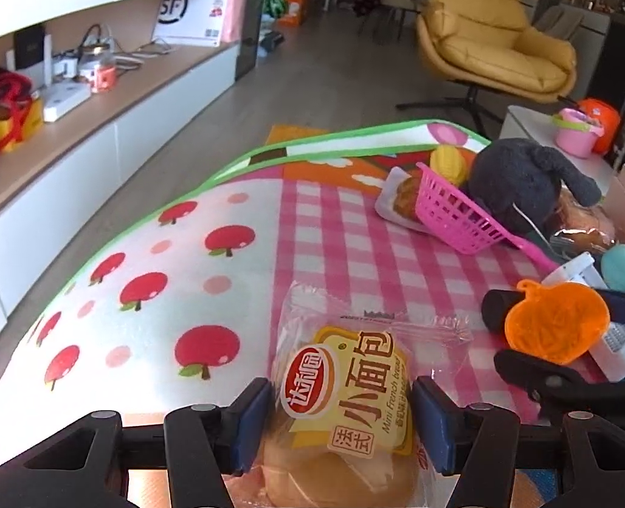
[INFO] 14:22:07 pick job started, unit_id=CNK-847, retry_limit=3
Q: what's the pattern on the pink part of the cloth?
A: It's a pink and white gingham check.
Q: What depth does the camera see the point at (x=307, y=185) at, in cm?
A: About 33.2 centimeters.
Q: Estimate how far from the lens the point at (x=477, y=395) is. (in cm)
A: About 20.4 centimeters.
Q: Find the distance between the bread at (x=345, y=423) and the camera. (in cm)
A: About 12.1 centimeters.
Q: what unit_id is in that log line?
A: The unit_id is CNK-847.
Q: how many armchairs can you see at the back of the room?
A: Just one
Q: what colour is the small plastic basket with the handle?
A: The basket is bright pink.
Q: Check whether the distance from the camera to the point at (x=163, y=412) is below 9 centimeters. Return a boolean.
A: False
